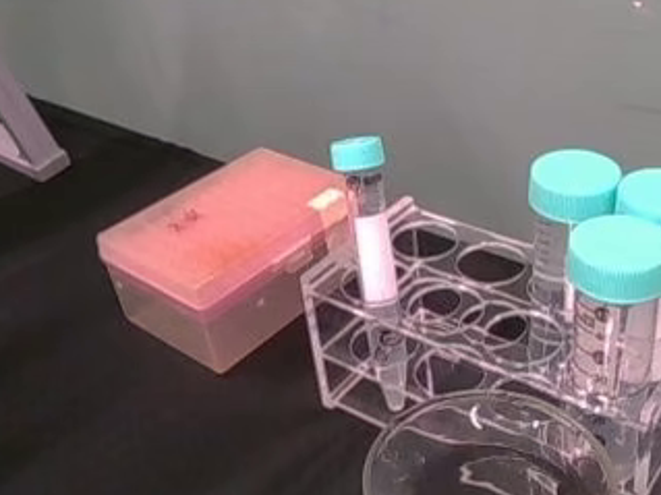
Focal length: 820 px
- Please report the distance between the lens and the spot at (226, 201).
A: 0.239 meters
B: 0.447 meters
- B: 0.447 meters
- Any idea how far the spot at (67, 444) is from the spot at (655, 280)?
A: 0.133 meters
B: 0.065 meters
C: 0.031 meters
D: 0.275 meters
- D: 0.275 meters
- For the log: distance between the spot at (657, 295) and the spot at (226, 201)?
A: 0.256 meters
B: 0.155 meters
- A: 0.256 meters
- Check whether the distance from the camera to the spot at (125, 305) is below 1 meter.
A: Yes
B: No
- A: Yes
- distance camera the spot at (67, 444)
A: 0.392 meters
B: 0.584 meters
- A: 0.392 meters
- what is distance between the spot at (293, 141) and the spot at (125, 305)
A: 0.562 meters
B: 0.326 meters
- A: 0.562 meters
